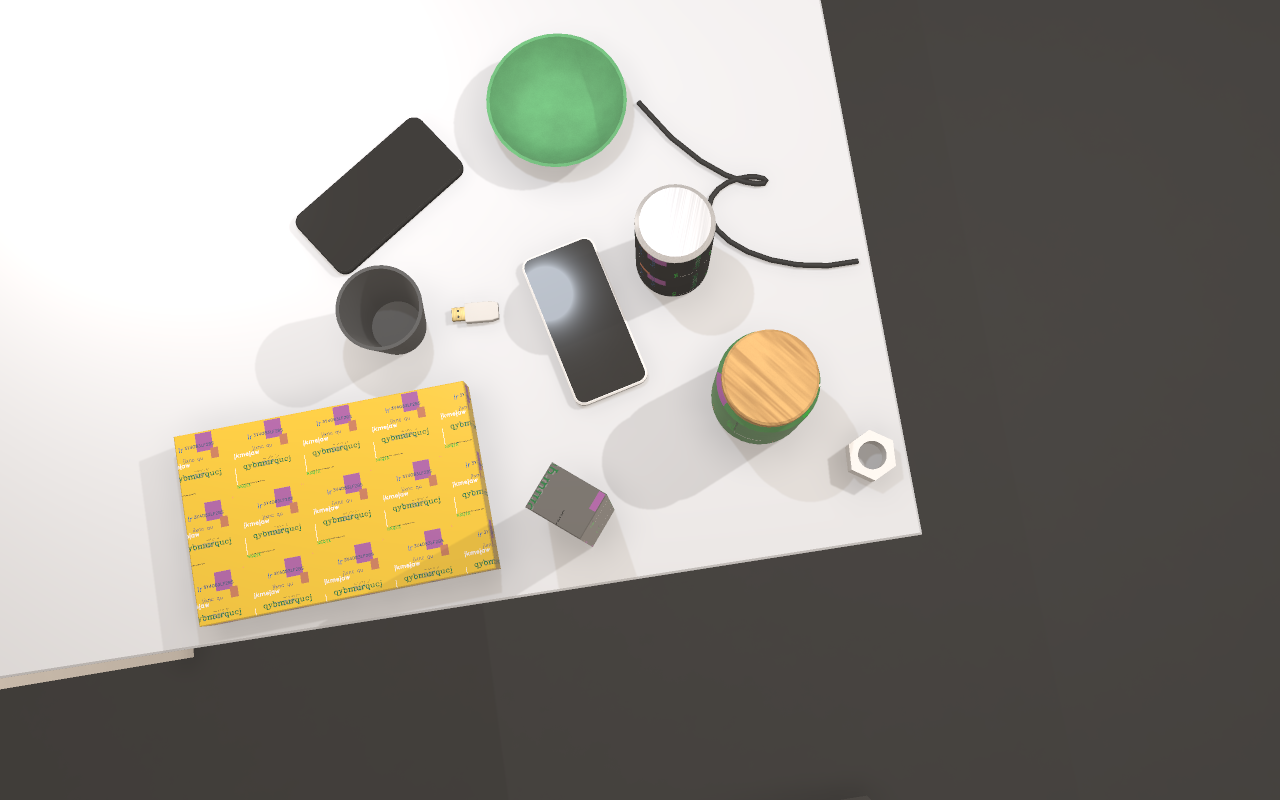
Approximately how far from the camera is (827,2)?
5.940 ft

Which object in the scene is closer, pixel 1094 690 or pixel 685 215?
pixel 685 215

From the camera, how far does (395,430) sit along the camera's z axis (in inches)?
39.86

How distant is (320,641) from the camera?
5.480ft

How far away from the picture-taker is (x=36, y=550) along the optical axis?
3.392 ft

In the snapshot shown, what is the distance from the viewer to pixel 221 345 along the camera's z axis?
3.480 feet

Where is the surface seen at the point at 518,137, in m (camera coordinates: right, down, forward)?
(-0.111, -0.240, 1.075)

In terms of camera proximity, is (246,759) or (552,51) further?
(246,759)

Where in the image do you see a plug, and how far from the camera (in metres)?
[476,312], 1.054 metres

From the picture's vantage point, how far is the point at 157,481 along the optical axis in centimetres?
104.2

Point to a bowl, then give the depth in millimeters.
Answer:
(556, 100), 1089 millimeters

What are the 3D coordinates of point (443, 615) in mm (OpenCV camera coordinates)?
(-279, 306, 1674)

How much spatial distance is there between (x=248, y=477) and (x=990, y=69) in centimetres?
130.1

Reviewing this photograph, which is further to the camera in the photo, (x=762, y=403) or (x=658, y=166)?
(x=658, y=166)

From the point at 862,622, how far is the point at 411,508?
0.87m

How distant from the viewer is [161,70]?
110.1 centimetres

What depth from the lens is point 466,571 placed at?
3.260 feet

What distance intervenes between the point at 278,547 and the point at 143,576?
0.14 metres

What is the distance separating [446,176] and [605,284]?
0.582 ft
